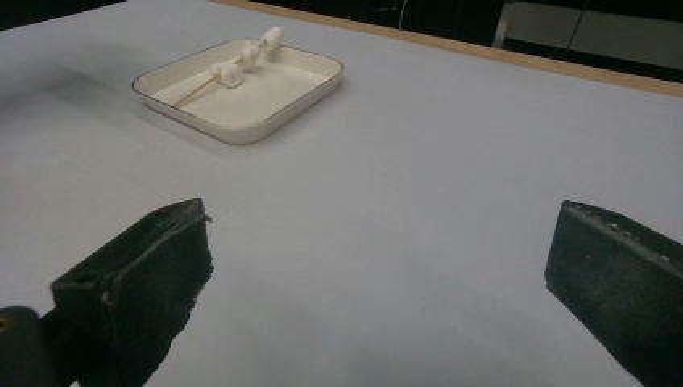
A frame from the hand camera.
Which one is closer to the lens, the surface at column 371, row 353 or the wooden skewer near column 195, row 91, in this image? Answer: surface at column 371, row 353
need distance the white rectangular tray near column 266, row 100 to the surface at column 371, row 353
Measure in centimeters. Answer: 23.9
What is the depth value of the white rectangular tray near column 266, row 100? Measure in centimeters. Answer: 31.7
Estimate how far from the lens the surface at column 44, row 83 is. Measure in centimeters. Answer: 34.8
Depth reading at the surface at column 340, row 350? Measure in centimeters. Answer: 15.3
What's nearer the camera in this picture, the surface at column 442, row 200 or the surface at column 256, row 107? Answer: surface at column 442, row 200
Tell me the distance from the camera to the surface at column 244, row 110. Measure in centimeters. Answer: 30.4
